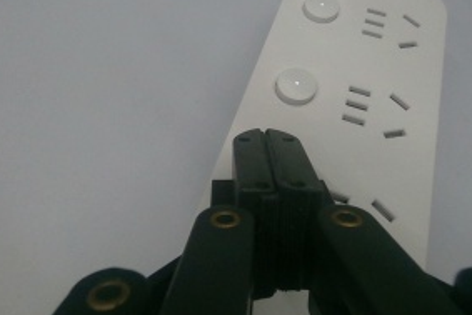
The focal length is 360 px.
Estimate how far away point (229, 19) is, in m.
0.190
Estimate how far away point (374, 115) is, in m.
0.125
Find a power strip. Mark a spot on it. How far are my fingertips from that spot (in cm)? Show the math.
Where the fingertips would meet: at (251, 159), depth ≈ 11.2 cm
Power strip: at (344, 84), depth ≈ 13.1 cm
Forward = object depth − fingertip depth = 13.1 − 11.2 = 1.9 cm
Right of the fingertips ≈ 3.5 cm
Down from the fingertips ≈ -2.6 cm
Distance = √(forward² + right² + down²) = √(1.9² + 3.5² + (-2.6)²) = 4.8 cm
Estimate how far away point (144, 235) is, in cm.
13.5
